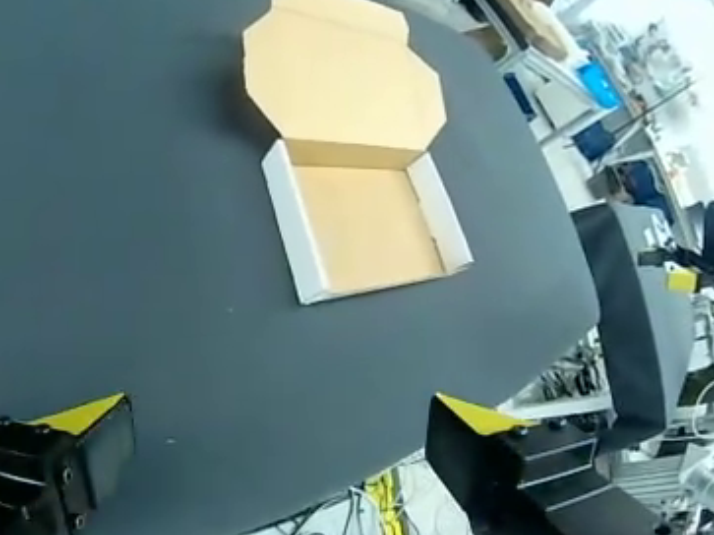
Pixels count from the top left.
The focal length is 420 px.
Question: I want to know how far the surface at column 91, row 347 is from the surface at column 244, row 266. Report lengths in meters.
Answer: about 0.141 meters

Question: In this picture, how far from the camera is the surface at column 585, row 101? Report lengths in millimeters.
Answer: about 1713 millimeters

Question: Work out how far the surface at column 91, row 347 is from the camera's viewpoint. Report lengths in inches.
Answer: about 9.4 inches

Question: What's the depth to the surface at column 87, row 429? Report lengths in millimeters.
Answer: about 73 millimeters

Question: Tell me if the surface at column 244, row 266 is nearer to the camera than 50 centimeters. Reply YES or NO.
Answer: YES

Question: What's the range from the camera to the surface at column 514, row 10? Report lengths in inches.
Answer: about 50.0 inches

